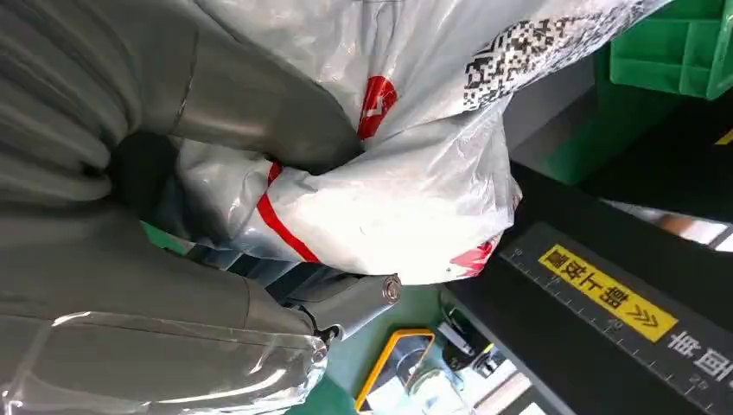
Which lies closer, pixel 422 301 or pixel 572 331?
pixel 572 331

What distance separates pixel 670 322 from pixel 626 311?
0.025 m

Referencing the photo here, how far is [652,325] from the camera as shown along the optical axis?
0.252 m

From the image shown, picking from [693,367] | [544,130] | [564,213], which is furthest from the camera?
[544,130]

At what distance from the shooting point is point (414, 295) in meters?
0.556

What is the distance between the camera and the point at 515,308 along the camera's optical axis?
0.975 feet

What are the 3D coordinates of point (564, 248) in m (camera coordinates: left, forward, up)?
(-0.167, 0.316, -0.033)

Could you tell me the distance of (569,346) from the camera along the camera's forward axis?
26.4 cm

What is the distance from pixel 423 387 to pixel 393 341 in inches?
4.33

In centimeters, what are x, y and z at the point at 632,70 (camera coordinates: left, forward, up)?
(-32.9, 46.0, 17.4)

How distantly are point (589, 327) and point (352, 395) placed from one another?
17.00 inches

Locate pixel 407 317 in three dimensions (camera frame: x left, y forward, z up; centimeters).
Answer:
(-6.1, 57.4, -16.5)

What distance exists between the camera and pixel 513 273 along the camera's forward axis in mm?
318

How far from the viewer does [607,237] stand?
30.9 centimetres

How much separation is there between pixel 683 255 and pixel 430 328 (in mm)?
393

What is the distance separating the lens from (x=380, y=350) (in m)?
0.576

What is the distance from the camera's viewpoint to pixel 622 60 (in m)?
0.461

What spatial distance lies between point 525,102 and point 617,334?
283mm

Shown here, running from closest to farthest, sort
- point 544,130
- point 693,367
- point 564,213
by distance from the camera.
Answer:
point 693,367, point 564,213, point 544,130

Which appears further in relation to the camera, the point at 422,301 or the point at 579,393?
the point at 422,301

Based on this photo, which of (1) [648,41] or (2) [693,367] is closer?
(2) [693,367]

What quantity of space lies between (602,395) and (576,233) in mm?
134

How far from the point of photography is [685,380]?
22.5cm
